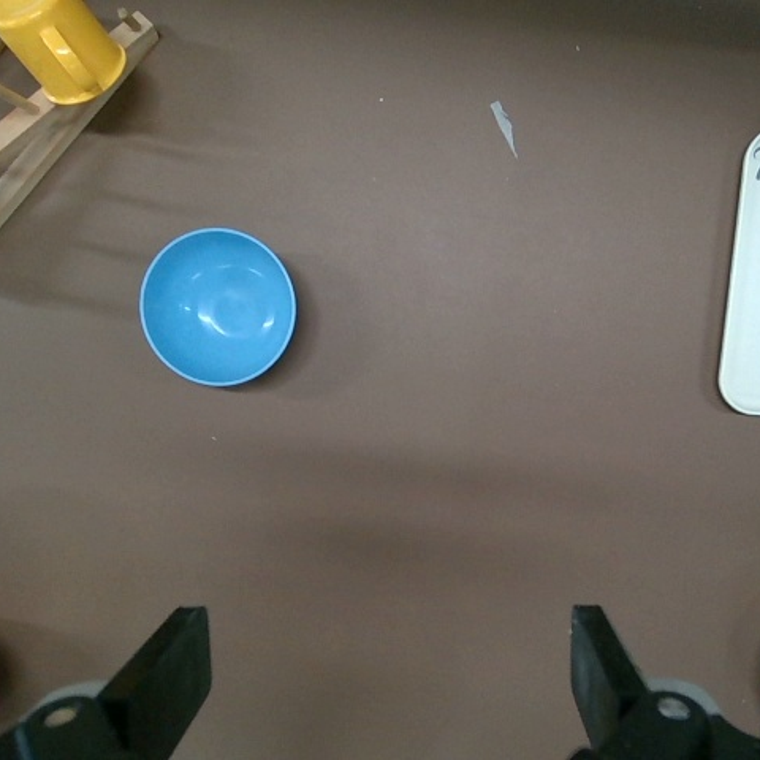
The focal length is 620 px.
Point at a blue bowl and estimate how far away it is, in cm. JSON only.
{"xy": [216, 288], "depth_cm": 55.4}
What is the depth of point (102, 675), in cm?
59.9
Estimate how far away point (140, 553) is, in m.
0.589
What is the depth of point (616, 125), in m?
0.560
